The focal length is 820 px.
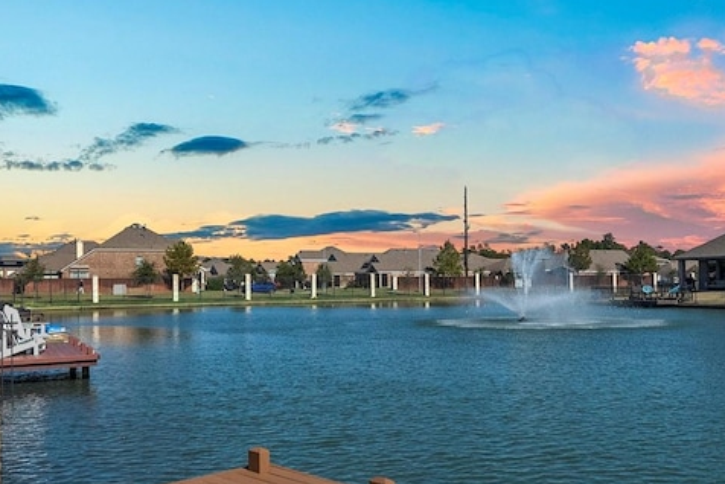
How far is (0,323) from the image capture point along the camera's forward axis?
77.2 feet

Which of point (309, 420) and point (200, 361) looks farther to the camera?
point (200, 361)

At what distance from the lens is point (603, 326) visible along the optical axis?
41.0 metres

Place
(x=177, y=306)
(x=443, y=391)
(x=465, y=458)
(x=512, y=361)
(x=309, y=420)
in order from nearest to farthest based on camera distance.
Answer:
(x=465, y=458), (x=309, y=420), (x=443, y=391), (x=512, y=361), (x=177, y=306)

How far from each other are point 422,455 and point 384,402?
5.46 metres

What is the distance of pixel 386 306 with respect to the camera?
7370 centimetres

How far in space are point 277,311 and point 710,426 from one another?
53.0 m

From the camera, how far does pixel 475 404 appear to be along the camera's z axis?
710 inches

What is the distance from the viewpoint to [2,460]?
12827 millimetres

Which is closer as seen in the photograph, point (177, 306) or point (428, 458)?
point (428, 458)

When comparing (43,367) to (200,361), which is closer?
(43,367)

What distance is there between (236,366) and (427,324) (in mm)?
20819

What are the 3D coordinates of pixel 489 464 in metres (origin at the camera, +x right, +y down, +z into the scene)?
(1.88, 3.31, 12.40)

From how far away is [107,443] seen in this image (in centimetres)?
1417

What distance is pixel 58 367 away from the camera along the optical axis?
2242 cm

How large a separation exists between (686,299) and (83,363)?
2117 inches

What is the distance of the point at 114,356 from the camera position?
28992mm

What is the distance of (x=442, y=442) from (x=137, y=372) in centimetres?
1306

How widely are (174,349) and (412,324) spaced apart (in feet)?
56.4

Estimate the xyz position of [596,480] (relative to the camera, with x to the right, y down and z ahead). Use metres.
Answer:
(3.20, 3.26, 11.48)

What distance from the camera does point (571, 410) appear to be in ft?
55.7

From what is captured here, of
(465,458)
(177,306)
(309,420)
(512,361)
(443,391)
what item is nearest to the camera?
(465,458)

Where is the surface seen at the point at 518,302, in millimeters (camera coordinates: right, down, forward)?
(13592, 5227, 72295)
